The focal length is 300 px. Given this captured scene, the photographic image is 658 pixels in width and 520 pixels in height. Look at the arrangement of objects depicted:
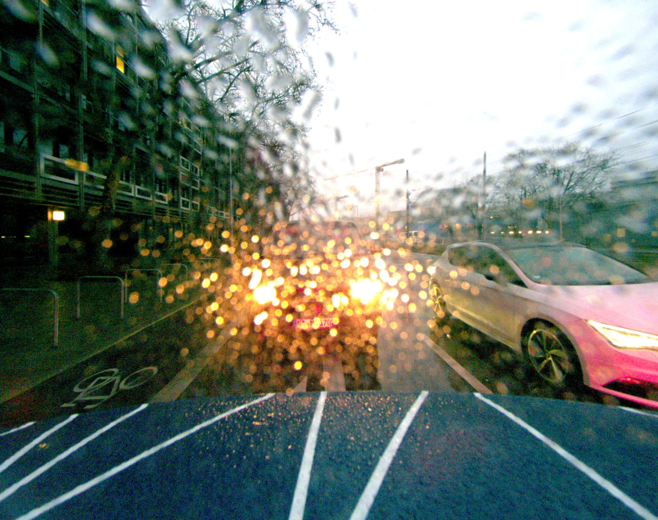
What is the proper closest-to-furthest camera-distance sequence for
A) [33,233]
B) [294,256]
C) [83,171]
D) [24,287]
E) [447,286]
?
[447,286] < [294,256] < [24,287] < [83,171] < [33,233]

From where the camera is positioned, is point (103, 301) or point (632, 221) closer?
point (103, 301)

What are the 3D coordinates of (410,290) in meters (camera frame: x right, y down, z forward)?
(2.47, 0.89, 9.16)

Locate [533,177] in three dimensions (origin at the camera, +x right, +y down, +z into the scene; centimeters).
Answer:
(3949, -1609, 5735)

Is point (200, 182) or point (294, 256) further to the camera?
point (200, 182)

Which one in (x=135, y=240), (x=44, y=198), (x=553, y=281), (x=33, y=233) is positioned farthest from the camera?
(x=135, y=240)

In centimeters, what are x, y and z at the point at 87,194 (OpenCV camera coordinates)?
(-1343, -363, 1620)

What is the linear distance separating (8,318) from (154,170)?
65.1 ft

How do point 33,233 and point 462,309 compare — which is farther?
point 33,233

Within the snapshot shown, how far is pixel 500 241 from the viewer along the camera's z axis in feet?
203

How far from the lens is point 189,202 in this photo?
3017cm

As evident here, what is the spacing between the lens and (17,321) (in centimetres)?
614

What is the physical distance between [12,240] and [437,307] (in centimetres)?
2650

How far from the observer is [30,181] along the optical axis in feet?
42.4

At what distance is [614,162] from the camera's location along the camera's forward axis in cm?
5576

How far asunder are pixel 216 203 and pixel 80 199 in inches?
1143

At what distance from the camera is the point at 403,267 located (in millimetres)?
15772

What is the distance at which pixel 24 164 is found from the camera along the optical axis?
13628 millimetres

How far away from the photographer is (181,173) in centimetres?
2799

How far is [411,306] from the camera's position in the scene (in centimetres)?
720

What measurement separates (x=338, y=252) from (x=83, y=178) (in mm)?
17774

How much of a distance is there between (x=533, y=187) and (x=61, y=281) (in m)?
79.2

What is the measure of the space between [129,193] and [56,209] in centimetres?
459
